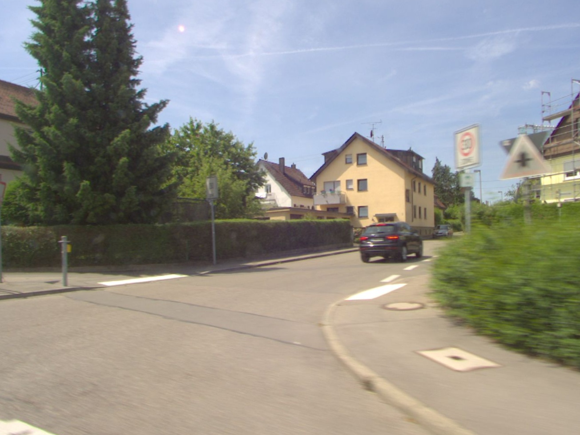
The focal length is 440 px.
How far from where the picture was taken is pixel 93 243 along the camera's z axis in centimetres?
1573

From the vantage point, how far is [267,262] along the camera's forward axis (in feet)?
61.1

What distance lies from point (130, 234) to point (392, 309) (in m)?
11.6

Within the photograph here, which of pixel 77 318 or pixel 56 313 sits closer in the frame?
pixel 77 318

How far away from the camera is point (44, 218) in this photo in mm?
16131

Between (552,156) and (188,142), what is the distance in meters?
26.4

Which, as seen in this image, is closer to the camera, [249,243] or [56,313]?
[56,313]

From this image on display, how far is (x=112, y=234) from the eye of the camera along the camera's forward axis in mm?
15848

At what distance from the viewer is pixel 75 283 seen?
12024 millimetres

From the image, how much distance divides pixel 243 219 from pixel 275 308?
15.5 meters

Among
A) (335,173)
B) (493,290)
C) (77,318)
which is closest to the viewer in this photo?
(493,290)

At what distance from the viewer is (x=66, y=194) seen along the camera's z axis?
608 inches

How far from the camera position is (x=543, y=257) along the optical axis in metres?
4.67

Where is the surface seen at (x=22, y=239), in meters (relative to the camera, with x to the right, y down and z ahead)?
(-9.62, 0.77, 15.91)

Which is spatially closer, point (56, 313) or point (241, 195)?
point (56, 313)

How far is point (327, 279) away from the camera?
12.4 metres

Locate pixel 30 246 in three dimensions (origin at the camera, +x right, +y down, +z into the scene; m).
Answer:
(-9.35, 1.00, 15.90)

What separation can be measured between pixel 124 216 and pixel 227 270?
14.5 feet

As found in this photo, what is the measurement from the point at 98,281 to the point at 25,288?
202cm

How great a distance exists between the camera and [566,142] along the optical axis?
1199 inches

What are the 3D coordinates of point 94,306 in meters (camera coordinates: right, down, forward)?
(-3.97, 1.75, 8.90)

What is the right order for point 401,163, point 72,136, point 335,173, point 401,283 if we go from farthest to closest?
point 335,173
point 401,163
point 72,136
point 401,283

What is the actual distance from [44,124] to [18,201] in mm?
3006
